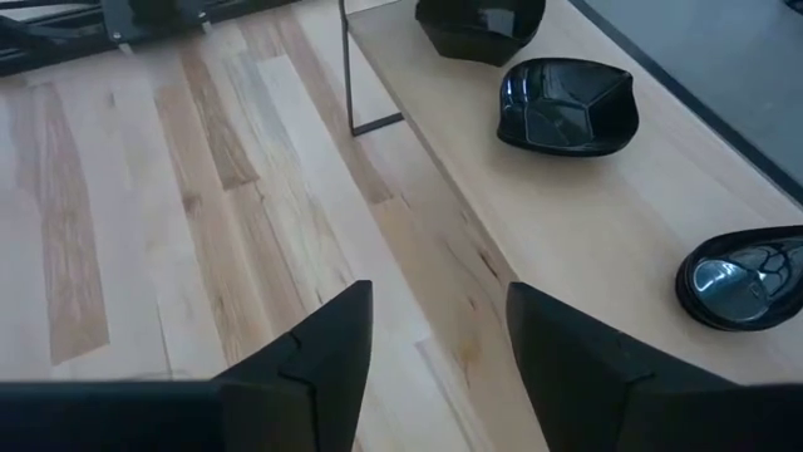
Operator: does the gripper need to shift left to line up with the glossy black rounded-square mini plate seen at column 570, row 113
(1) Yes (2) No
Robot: 2
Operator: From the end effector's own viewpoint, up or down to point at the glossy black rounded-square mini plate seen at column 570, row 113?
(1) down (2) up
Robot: 2
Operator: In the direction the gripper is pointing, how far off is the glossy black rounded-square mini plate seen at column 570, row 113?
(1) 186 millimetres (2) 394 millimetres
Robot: 1
